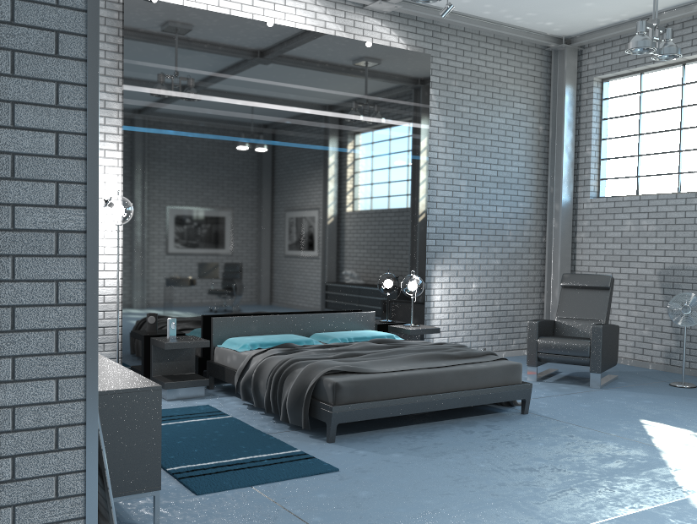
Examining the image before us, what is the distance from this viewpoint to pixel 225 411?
602cm

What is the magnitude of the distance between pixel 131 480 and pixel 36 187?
5.71ft

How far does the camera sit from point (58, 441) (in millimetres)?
2208

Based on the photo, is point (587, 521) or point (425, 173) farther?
point (425, 173)

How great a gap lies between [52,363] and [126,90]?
4882 millimetres

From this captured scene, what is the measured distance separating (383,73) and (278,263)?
2.38m

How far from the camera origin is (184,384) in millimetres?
6435

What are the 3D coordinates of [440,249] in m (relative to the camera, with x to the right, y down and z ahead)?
(1.07, -0.14, 8.75)

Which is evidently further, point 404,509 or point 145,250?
point 145,250

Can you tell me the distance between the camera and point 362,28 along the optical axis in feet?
26.5

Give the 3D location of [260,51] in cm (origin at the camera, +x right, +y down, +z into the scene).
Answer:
(-85, -202, 729)

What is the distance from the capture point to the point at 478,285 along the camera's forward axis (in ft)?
29.8

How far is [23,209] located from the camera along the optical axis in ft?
7.03

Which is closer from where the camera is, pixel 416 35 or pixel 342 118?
pixel 342 118

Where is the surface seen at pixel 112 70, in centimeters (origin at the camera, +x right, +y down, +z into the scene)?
(-209, -169, 669)

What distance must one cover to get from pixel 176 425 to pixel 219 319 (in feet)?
5.37

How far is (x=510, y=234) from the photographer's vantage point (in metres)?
9.35

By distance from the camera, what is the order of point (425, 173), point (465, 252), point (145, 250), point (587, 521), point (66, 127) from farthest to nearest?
point (465, 252) → point (425, 173) → point (145, 250) → point (587, 521) → point (66, 127)

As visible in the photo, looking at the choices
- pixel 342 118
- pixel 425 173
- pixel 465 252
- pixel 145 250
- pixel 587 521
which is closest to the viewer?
pixel 587 521

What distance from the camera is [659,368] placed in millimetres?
8497

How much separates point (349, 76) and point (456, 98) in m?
1.58

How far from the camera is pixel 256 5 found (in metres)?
7.42

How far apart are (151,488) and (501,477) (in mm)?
2061
